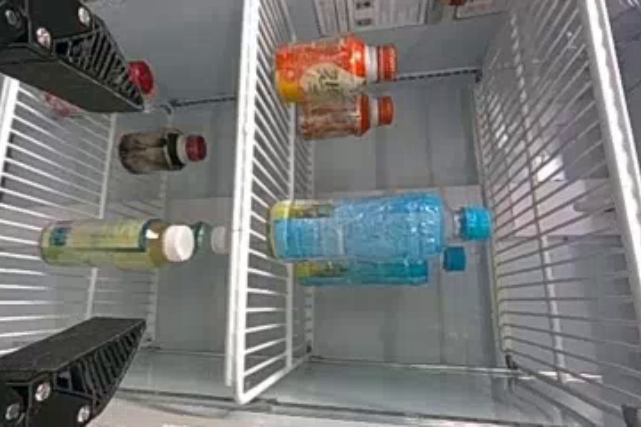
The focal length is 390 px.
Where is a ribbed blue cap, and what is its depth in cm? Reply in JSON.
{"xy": [454, 257], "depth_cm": 45.8}
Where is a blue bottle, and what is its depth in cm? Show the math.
Location: (390, 228)
Opposite edges: (271, 236), (490, 221)
Size in the image = √((490 - 271)² + (236 - 221)²) = 220 px
True size ≈ 20.3 cm
Depth = focal length × true size / size in the image = 390 × 20.3 / 220 = 36.0 cm
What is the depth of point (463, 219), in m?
0.36
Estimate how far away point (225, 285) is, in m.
0.68
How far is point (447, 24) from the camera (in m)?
0.53
